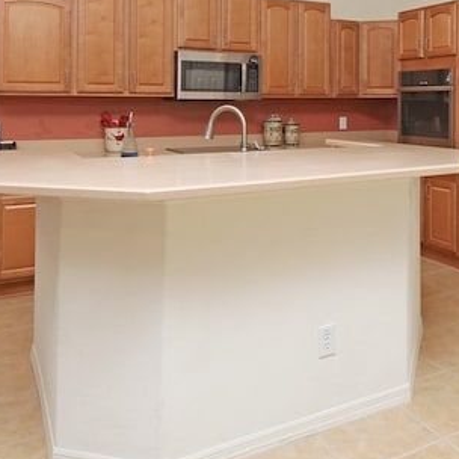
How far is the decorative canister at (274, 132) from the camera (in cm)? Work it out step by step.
Edge pixels: (272, 113), (272, 146)
True size ≈ 29.4 cm
Size in the image = 146 - 113 = 33 px
Focal length ≈ 570 px
Distance = focal length × true size / size in the image = 570 × 29.4 / 33 = 507.8 cm
